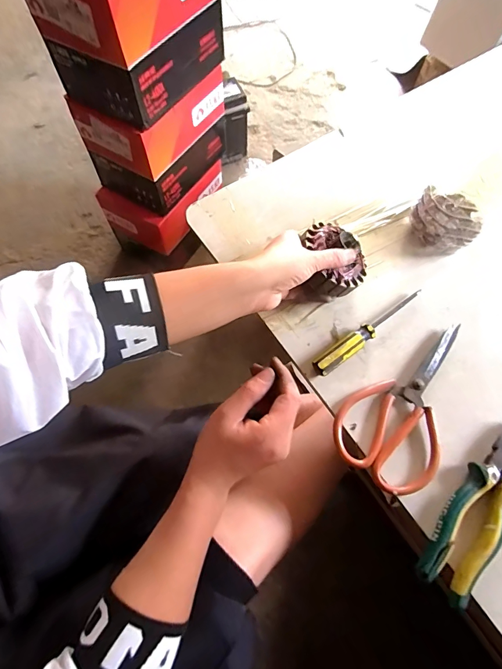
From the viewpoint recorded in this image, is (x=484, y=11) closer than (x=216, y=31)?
No

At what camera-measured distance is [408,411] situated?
412 mm

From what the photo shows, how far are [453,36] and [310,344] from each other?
114.6 centimetres

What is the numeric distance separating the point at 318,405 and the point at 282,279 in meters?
0.294

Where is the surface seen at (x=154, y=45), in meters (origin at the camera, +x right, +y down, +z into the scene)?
(-0.148, -0.444, 0.577)

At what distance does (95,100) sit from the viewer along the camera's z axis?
650 mm

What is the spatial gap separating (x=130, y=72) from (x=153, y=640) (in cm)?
69.9

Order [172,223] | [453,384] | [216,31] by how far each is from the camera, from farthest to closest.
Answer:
1. [172,223]
2. [216,31]
3. [453,384]

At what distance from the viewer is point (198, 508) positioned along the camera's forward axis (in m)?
0.334

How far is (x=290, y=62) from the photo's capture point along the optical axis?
1312 millimetres

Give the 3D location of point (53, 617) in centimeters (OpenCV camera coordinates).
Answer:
(-18.5, 26.4, 35.1)

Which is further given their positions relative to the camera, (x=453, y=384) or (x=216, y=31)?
(x=216, y=31)

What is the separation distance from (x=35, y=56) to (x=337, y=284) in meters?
1.603

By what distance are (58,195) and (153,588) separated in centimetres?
113.9

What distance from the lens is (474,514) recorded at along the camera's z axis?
375mm

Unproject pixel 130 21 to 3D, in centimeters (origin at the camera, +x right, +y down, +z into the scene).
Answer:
(-16.6, -43.2, 51.8)

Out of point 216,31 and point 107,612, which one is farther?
point 216,31

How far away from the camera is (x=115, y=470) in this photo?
15.41 inches

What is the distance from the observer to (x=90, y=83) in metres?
0.625

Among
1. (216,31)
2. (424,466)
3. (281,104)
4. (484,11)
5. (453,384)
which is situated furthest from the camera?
(281,104)

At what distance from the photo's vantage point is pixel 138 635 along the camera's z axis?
298mm

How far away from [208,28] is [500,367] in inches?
28.03

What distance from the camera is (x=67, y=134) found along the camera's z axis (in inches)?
48.54
